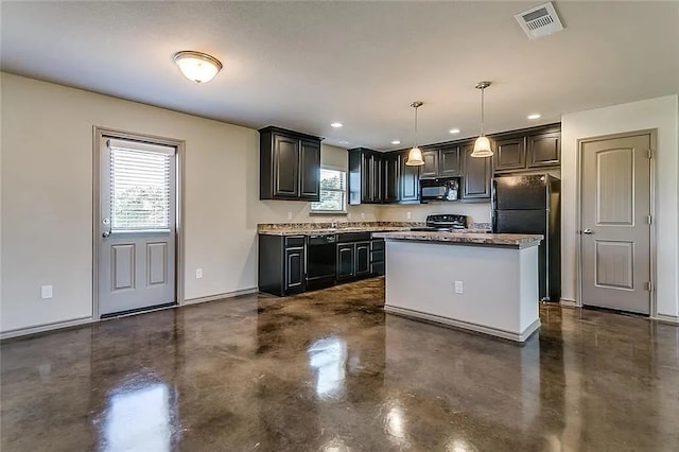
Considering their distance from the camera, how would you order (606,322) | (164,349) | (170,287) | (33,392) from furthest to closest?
(170,287), (606,322), (164,349), (33,392)

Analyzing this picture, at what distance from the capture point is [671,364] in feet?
8.76

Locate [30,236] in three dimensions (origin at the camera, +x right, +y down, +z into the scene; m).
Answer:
(-2.96, 0.10, 3.36)

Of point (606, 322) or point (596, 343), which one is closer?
point (596, 343)

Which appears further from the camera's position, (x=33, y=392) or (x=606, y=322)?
(x=606, y=322)

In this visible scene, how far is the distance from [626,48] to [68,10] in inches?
156

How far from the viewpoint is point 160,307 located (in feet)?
14.3

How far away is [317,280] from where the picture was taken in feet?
17.9

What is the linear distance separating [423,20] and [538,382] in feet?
8.32

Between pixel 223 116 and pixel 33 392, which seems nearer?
pixel 33 392

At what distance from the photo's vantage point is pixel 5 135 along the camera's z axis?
3.23 metres

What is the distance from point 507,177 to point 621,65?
200cm

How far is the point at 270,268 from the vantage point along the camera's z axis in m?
5.14

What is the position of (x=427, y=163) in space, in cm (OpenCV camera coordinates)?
(161, -114, 646)

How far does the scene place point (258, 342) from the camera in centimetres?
316

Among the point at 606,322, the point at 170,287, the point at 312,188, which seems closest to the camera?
the point at 606,322

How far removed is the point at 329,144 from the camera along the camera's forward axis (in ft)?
21.3

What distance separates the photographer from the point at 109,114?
3855 millimetres

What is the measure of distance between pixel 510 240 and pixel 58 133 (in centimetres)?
447

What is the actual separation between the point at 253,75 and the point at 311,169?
2.50 metres

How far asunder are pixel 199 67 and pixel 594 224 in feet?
15.3

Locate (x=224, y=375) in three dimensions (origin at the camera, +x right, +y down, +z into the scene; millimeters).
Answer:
(-816, 1057, 2494)

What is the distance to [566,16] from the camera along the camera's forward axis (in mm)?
2293
